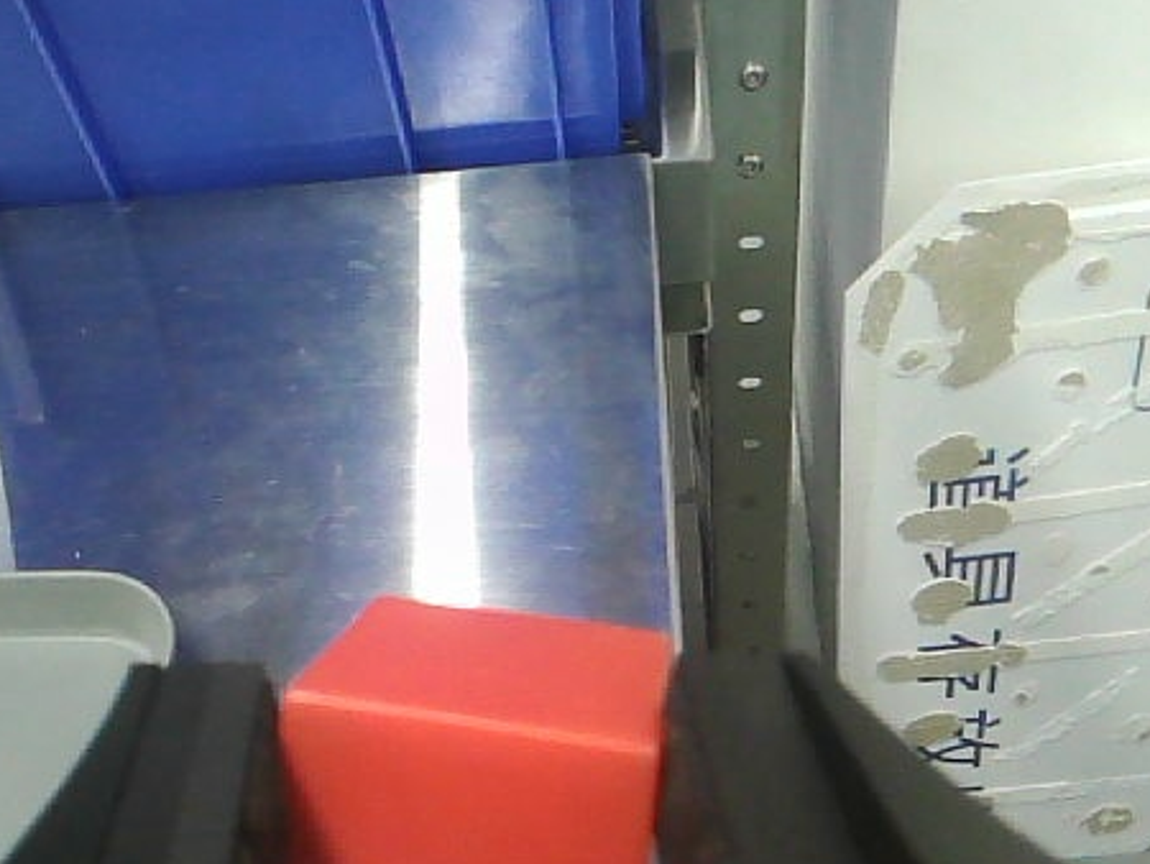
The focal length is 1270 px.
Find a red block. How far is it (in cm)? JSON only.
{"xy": [471, 750], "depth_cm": 10.4}
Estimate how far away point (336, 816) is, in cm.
10.8
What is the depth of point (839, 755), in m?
0.10
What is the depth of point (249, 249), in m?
0.50
